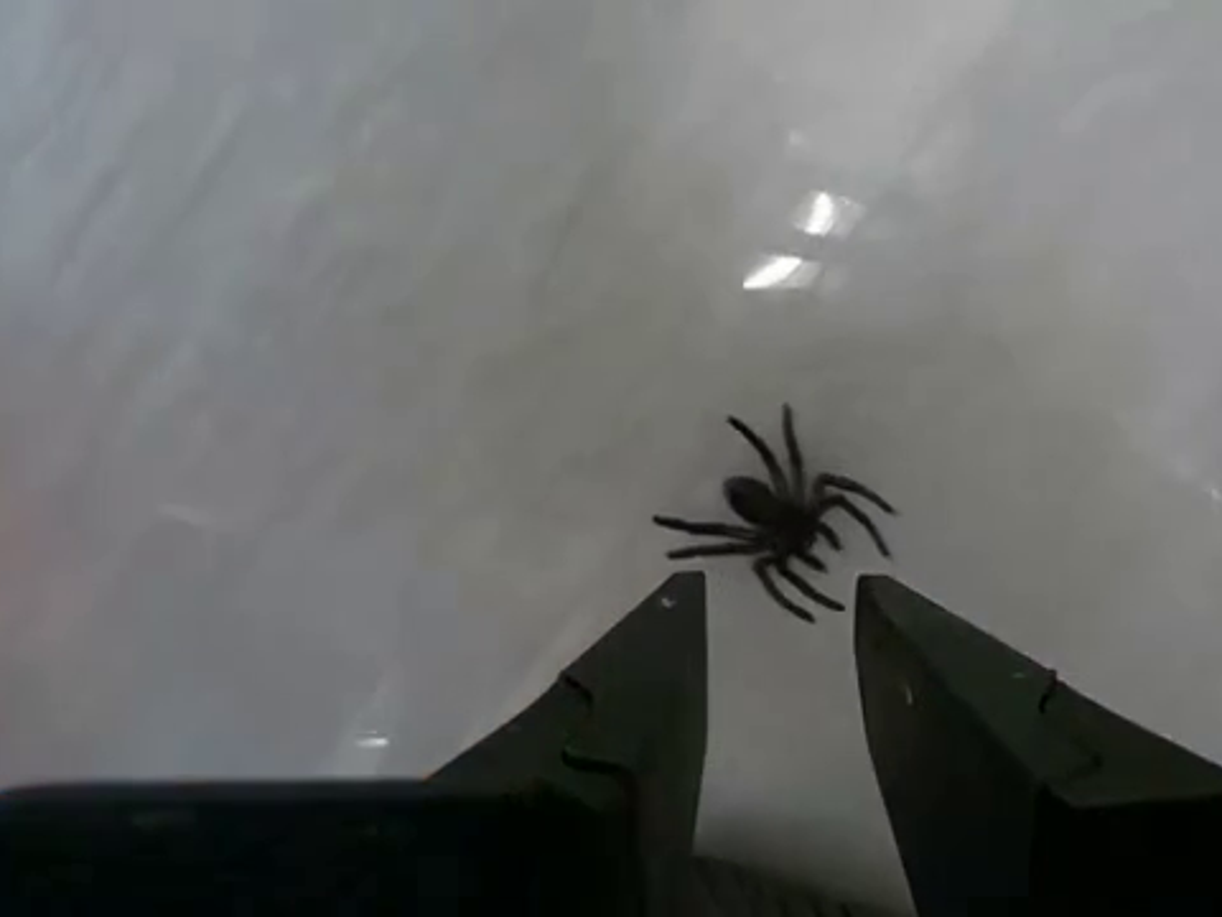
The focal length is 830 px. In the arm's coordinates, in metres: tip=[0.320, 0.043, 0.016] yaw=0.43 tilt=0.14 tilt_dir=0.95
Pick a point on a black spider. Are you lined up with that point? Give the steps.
Black spider: pixel (775, 518)
Spot straight below the gripper: (756, 549)
Gap right in the picture ≈ 0.003 m
Gap up in the picture ≈ 0.005 m
Picture right, in the arm's axes = (cos(yaw), sin(yaw)) = (cos(0.43), sin(0.43)) = (0.909, 0.417)
Picture up, in the arm's axes = (-sin(yaw), cos(yaw)) = (-0.417, 0.909)
Move = gap right · picture right + gap up · picture up = 0.003 · (0.909, 0.417) + 0.005 · (-0.417, 0.909) = (0.001, 0.006) m
New position = tip + move = (0.320, 0.043) + (0.001, 0.006) = (0.321, 0.049) m
Length of the move = √(0.001² + 0.006²) = 0.006 m
Lined up (within 0.02 m)? 0.006 < 0.02, so yes
